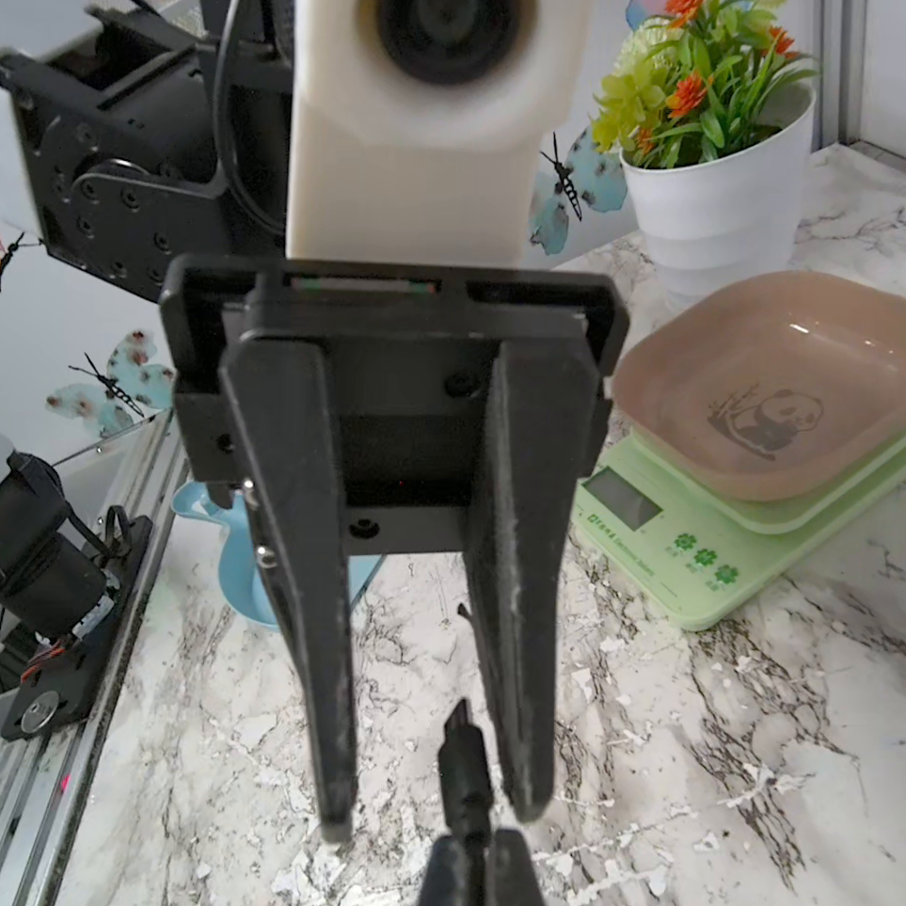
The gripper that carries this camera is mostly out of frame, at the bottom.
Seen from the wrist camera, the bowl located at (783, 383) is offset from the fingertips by 18.1 cm right.
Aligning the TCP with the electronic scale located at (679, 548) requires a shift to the right.
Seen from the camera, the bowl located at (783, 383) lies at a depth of 36.2 cm.
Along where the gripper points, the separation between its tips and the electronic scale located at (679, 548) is 23.2 cm.
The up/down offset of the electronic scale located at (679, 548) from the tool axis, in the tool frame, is 7.7 cm down.
